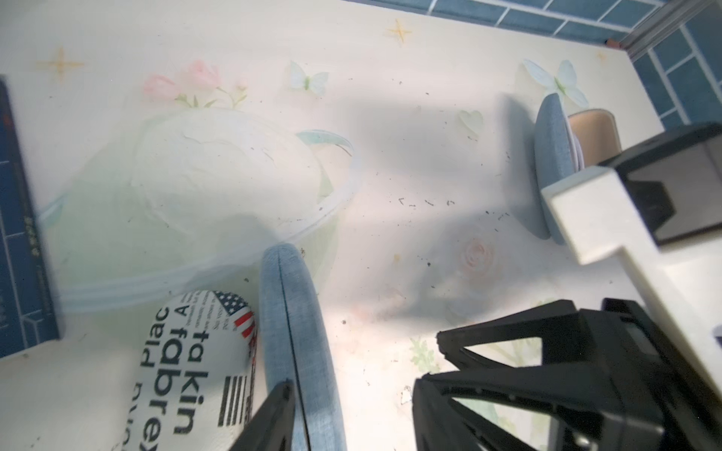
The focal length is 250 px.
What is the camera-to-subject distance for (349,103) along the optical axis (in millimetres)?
263

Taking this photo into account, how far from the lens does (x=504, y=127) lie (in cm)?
31.5

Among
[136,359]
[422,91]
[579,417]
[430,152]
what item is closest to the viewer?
[579,417]

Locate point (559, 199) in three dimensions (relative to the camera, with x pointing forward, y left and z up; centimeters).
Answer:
(9.3, -7.6, 1.4)

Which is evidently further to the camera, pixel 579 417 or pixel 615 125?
pixel 615 125

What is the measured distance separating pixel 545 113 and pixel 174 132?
0.37 m

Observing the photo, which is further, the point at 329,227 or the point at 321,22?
the point at 321,22

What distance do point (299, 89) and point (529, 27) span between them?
406 mm

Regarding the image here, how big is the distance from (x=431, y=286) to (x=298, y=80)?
0.23 m

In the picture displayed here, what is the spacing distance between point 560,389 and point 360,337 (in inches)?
5.05

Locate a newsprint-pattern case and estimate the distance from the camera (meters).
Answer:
(187, 370), 0.138 meters

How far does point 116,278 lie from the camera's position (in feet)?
0.56

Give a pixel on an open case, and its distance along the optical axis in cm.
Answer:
(551, 167), 25.9 cm

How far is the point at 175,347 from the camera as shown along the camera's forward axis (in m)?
0.14

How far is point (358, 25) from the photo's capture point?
0.30 meters

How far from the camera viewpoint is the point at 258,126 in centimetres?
22.8

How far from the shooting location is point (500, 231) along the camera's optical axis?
26.9 centimetres

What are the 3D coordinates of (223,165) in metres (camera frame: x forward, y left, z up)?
(0.210, 0.108, 0.057)

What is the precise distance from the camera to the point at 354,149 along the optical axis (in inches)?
9.80

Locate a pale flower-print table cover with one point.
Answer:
(391, 156)
